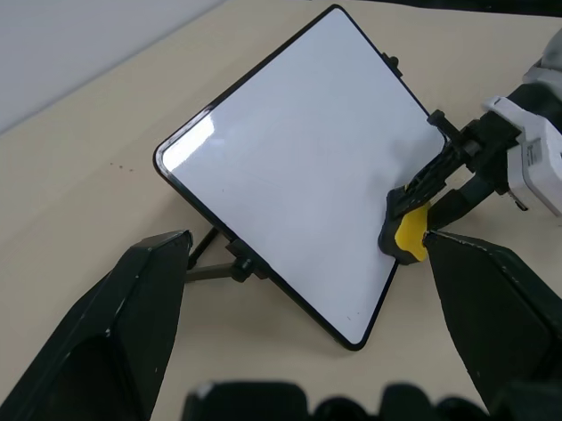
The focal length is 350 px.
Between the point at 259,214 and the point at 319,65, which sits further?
the point at 319,65

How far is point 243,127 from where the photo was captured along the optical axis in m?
0.248

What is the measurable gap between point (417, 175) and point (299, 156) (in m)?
0.099

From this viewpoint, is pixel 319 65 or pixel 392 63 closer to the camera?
pixel 319 65

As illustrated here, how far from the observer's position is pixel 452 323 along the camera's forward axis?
0.089 m

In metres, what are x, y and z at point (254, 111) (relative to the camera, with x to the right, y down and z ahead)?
(-0.019, -0.072, 0.257)

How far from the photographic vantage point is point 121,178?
1.285 ft

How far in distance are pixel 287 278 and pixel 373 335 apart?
0.268 feet

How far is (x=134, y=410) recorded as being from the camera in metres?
0.068

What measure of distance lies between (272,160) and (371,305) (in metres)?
0.130

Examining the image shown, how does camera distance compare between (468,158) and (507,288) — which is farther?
(468,158)

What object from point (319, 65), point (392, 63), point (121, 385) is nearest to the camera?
point (121, 385)

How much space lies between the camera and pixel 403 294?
0.901 ft

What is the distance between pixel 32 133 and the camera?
465 mm

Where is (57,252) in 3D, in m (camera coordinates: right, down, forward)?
(-0.213, 0.040, 0.332)

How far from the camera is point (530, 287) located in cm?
6.6

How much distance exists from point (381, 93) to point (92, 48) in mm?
458

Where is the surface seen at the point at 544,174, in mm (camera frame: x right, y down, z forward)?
(154, -21, 203)

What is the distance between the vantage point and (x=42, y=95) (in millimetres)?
503

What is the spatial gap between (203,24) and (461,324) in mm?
722

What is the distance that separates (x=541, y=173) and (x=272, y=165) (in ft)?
0.547

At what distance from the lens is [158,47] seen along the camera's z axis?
0.611m

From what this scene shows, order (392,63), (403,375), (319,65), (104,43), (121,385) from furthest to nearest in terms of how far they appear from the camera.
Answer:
(104,43) > (392,63) > (319,65) > (403,375) > (121,385)
